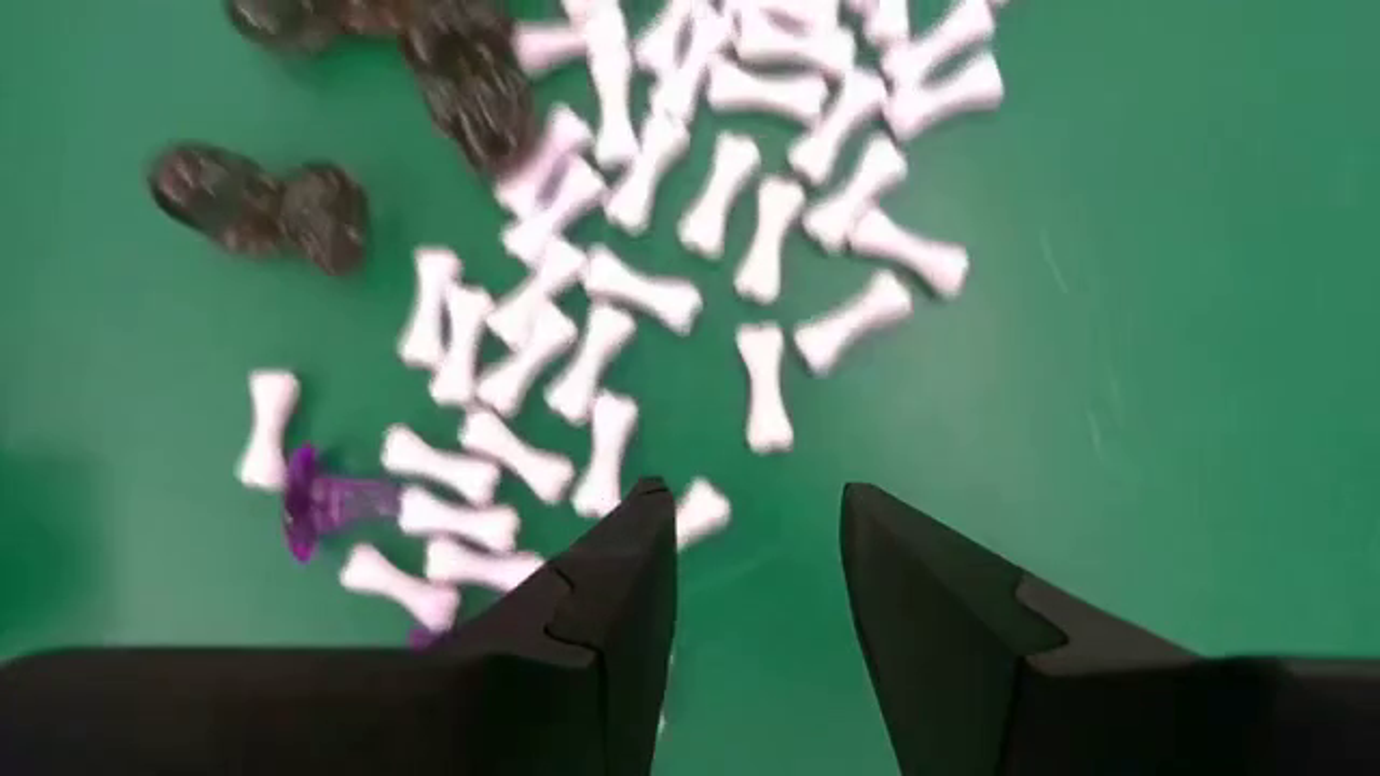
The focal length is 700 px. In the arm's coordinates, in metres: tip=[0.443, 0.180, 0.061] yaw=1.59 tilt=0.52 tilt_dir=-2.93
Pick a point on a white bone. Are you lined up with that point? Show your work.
White bone: at (697, 514)
Spot straight below the gripper: (762, 507)
Gap right in the picture ≈ -0.014 m
Gap up in the picture ≈ -0.001 m
Picture right, in the arm's axes = (cos(yaw), sin(yaw)) = (cos(1.59), sin(1.59)) = (-0.019, 1.000)
Picture up, in the arm's axes = (-sin(yaw), cos(yaw)) = (-1.000, -0.019)
Move = gap right × picture right + gap up × picture up = -0.014 × (-0.019, 1.000) + (-0.001) × (-1.000, -0.019) = (0.001, -0.014) m
Goal = tip + move = (0.443, 0.180) + (0.001, -0.014) = (0.444, 0.166) m
Distance to move = √(0.001² + (-0.014)²) = 0.014 m
Lined up (within 0.02 m)? 0.014 < 0.02, so yes
